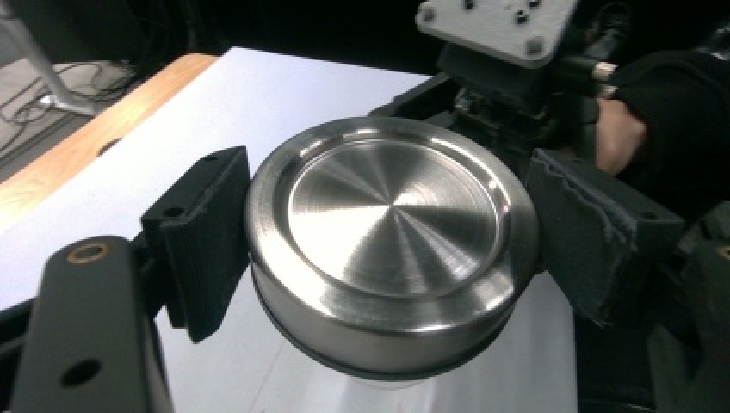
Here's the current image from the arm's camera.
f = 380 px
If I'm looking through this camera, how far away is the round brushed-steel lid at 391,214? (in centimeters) Approximately 9.1 cm.
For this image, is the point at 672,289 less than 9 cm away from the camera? Yep.
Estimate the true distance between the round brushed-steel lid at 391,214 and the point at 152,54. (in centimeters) Approximately 183.0 cm.
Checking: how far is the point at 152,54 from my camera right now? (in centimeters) Approximately 155.2 cm.
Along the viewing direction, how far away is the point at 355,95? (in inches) Approximately 19.5 in.
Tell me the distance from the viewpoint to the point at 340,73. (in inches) Approximately 21.1 in.
